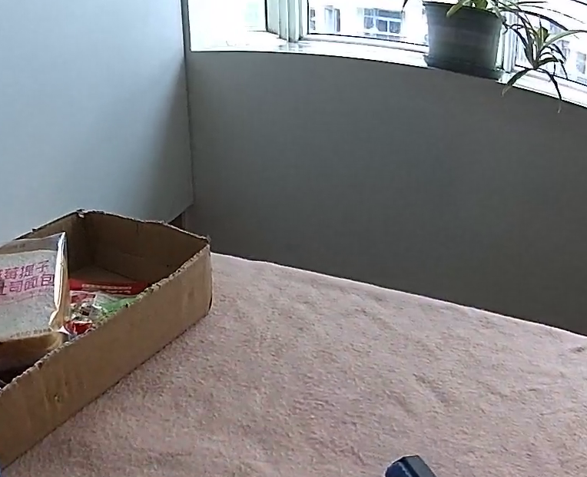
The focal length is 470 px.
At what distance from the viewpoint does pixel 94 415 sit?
0.272 meters

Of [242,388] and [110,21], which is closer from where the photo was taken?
[242,388]

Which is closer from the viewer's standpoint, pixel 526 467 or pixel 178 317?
pixel 526 467

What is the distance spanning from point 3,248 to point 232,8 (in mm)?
869

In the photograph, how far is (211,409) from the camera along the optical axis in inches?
11.59

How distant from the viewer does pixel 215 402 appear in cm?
30.1

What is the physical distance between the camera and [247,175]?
2.984 feet

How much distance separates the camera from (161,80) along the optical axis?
0.772 meters

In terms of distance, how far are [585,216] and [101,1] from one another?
2.829 feet

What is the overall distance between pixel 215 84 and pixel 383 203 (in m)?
0.376

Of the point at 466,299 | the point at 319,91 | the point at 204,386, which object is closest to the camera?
the point at 204,386

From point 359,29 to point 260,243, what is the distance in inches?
36.57

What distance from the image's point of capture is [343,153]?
0.845m

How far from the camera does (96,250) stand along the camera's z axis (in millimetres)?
446

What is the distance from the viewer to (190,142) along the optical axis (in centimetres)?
91.1

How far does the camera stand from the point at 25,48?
46.1cm

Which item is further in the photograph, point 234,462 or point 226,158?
point 226,158

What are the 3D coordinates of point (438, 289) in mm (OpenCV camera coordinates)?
(285, 90, 893)

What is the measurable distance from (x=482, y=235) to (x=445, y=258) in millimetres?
85

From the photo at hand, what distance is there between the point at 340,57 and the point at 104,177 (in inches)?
17.41

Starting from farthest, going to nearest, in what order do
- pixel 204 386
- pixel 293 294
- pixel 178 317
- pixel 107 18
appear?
pixel 107 18
pixel 293 294
pixel 178 317
pixel 204 386

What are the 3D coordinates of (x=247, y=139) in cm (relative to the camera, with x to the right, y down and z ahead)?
(-8.1, -18.8, 88.2)

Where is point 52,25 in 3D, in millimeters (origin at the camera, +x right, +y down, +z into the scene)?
(-279, -282, 497)
